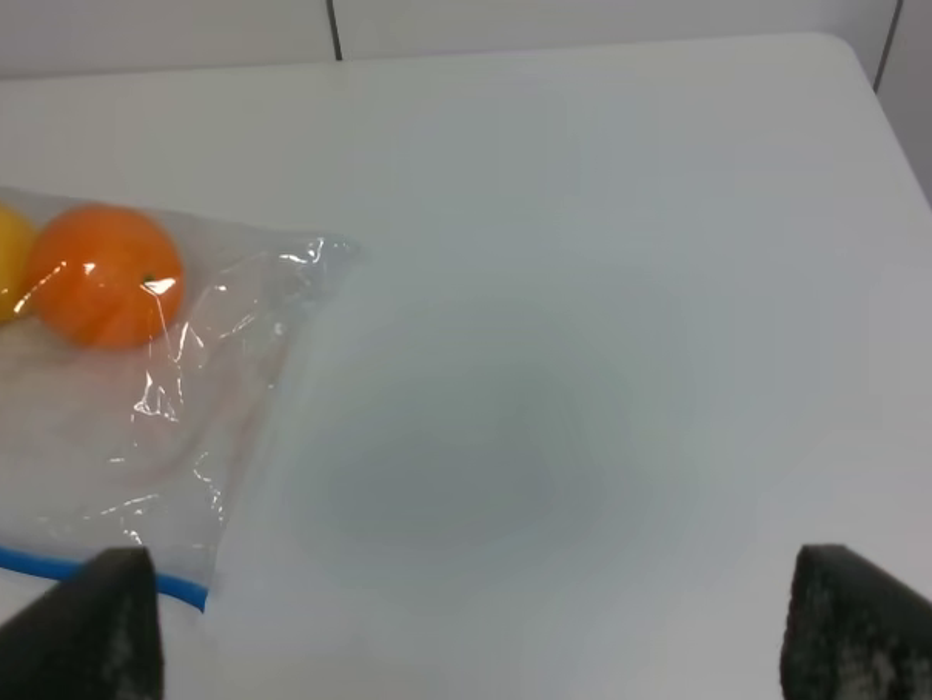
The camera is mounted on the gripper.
Align with the bag at (87,447): left or right? Tell me briefly. I'd say left.
How deep is the bag at (87,447) relative to the fingertips, in the gripper's pointing direction? Tell me briefly. 31 cm from the fingertips.
